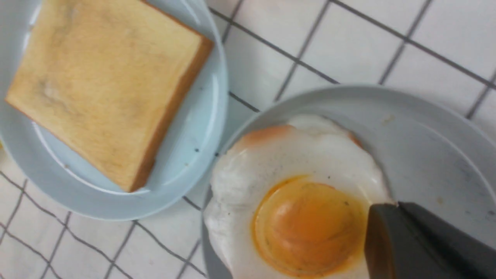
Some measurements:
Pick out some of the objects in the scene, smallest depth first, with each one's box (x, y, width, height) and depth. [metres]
- gray plate: [202, 86, 294, 193], 0.200 m
- toast slice: [6, 0, 207, 192], 0.229 m
- light blue plate: [0, 0, 228, 220], 0.238 m

